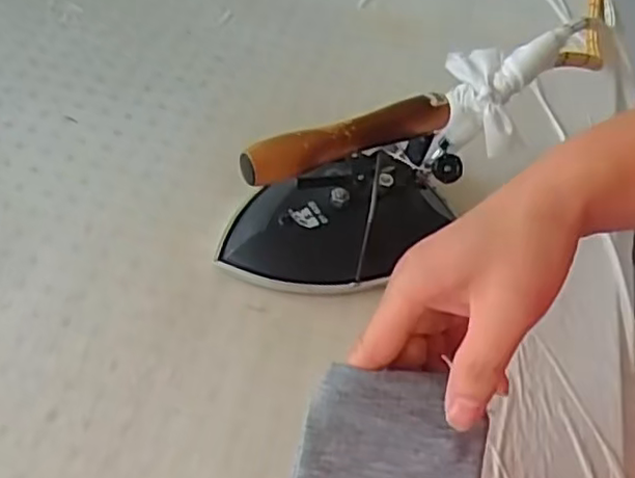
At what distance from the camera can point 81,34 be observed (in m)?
0.753

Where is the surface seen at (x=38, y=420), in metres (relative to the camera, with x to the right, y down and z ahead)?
(-0.190, 0.123, 0.461)

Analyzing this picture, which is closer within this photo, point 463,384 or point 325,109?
point 463,384

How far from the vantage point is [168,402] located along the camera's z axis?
1.575ft

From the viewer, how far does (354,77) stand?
0.718 metres

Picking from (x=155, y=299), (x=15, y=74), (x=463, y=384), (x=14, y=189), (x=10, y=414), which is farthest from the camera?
(x=15, y=74)

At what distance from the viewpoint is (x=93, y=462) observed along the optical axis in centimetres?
44.9

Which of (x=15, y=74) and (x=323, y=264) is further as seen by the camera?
(x=15, y=74)

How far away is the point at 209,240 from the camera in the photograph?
574mm

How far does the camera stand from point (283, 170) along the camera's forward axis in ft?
1.571

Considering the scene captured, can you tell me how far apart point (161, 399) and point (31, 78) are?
1.274 feet

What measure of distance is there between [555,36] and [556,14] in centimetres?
35.7

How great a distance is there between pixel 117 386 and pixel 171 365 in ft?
0.134

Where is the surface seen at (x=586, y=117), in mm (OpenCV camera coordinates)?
(302, -136, 758)

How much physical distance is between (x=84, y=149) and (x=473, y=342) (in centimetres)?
45.3

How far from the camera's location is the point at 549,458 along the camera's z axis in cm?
46.4

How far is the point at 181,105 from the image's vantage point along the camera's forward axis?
67.8cm

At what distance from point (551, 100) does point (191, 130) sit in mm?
390

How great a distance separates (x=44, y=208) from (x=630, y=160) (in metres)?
0.471

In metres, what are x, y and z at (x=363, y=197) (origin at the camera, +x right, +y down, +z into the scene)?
(0.038, -0.034, 0.553)

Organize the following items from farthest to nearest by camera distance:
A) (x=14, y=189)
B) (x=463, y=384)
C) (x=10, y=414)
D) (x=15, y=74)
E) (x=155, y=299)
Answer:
(x=15, y=74), (x=14, y=189), (x=155, y=299), (x=10, y=414), (x=463, y=384)

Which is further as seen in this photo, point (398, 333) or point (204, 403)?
point (204, 403)

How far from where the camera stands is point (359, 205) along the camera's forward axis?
55.4 centimetres
